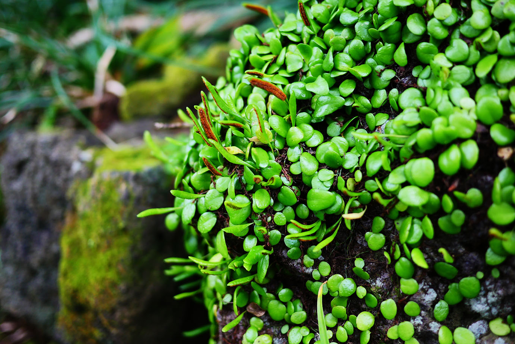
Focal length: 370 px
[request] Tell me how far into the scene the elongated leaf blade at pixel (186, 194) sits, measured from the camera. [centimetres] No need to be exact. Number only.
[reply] 21
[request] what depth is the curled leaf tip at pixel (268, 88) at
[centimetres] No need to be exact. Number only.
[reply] 21
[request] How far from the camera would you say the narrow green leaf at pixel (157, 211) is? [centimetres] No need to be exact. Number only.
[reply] 23
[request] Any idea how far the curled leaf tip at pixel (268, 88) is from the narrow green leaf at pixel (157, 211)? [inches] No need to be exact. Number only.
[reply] 4
